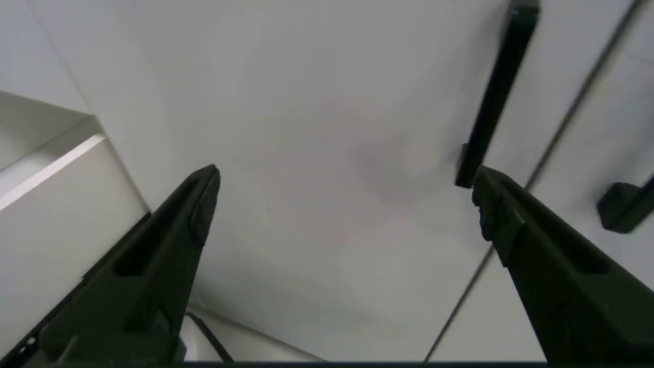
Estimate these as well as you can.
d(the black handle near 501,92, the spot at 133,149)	34.3 cm
